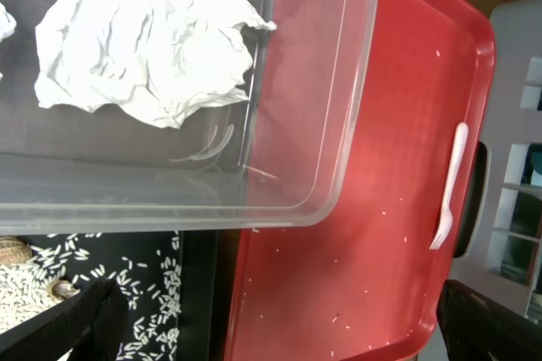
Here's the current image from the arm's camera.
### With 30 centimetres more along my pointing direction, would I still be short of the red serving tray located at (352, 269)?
nope

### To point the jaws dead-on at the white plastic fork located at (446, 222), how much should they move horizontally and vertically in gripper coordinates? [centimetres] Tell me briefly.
Go 19.8 centimetres to the right and 14.5 centimetres down.

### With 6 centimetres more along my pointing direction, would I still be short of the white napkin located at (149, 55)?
yep

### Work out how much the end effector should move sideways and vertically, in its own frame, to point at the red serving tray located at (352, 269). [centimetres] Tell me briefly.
It's 7.2 centimetres to the right and 15.5 centimetres down.

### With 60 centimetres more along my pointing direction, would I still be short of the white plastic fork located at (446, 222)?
nope

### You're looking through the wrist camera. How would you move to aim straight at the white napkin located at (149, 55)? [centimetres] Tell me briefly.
Adjust 7.7 centimetres to the left and 5.5 centimetres up.

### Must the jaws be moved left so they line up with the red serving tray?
nope

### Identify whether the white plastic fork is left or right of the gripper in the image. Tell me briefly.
My answer: right.

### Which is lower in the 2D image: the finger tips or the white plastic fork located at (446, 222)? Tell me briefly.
In the 2D image, the finger tips appear lower than the white plastic fork located at (446, 222).

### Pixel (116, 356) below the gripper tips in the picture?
Yep.

